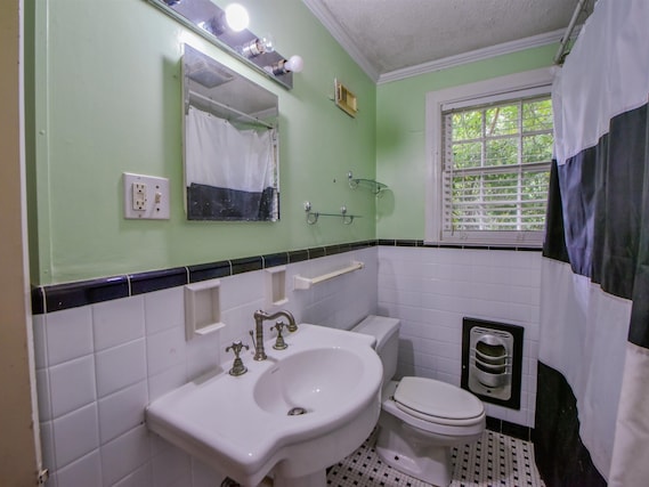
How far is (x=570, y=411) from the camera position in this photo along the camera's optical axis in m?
1.13

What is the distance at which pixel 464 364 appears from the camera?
1.82 m

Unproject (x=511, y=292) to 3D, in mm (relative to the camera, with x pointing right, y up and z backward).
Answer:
(1107, -290, -1692)

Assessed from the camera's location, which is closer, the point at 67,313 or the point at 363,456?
the point at 67,313

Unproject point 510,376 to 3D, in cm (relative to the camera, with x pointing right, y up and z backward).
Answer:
(111, -80, -171)

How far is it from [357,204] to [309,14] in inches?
38.6

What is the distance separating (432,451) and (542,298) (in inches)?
37.0

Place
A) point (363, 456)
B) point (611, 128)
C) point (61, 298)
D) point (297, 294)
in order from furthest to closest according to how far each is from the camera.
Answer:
point (363, 456)
point (297, 294)
point (611, 128)
point (61, 298)

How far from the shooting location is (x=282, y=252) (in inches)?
46.9

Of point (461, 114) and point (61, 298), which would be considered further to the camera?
point (461, 114)

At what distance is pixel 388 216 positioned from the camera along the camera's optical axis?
2035 millimetres

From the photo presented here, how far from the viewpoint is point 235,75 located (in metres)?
0.98

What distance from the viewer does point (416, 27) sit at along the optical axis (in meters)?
1.51

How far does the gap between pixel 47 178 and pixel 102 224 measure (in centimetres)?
13

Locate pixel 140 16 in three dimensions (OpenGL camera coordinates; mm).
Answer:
(-458, 569, -741)

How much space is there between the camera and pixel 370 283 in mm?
1971

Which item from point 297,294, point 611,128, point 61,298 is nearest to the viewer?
point 61,298

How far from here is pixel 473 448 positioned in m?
1.63

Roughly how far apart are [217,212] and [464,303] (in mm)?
1590

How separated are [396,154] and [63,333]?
1896 millimetres

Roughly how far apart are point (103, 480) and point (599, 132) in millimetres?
1703

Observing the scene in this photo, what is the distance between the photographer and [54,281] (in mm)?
602
